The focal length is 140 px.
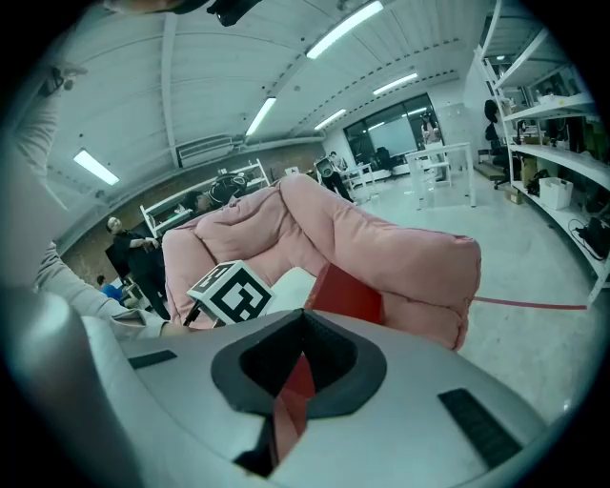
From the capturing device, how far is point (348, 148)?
438.2cm

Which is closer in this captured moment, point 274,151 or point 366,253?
point 366,253

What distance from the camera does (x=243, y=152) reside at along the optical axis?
3370 millimetres

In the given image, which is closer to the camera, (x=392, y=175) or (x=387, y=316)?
(x=387, y=316)

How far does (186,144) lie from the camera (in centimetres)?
208.6

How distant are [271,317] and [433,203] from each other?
8.449 feet

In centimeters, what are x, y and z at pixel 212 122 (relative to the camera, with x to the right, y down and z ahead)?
(-183.1, -234.1, 202.2)

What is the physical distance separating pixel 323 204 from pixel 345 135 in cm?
537.2

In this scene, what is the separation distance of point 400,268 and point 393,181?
4467mm

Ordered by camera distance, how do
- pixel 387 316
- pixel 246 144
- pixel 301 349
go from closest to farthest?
pixel 301 349 < pixel 387 316 < pixel 246 144

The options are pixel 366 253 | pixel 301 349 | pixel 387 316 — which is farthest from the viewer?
pixel 366 253

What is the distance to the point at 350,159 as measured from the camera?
14.790 feet

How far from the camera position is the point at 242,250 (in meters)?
0.481

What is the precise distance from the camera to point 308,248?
20.72 inches

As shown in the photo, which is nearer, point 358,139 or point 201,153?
point 201,153

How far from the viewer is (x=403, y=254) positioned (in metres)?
0.282

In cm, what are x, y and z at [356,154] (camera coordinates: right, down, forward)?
(177.3, -303.5, 439.9)

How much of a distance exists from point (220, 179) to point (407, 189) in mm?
3466

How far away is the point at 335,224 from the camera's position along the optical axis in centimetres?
47.7

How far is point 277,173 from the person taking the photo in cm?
389.5

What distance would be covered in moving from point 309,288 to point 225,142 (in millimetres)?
3831

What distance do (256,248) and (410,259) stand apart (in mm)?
467

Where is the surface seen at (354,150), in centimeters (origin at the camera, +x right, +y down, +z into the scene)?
(168.0, -321.4, 438.2)
